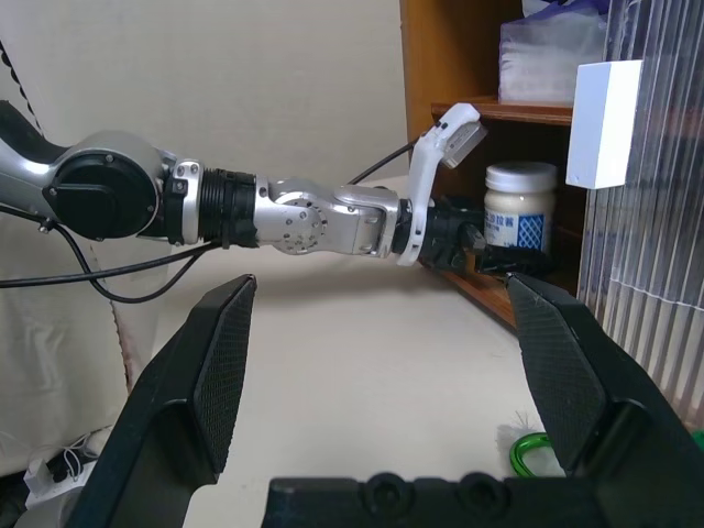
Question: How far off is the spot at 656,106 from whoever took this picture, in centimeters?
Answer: 18.2 cm

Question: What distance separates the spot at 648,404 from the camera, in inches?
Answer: 2.6 in

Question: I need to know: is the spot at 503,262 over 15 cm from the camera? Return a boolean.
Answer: true

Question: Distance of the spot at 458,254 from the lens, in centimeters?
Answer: 36.0 cm

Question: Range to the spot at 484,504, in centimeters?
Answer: 6.1 cm

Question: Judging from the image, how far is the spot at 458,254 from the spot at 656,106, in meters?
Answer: 0.192 m

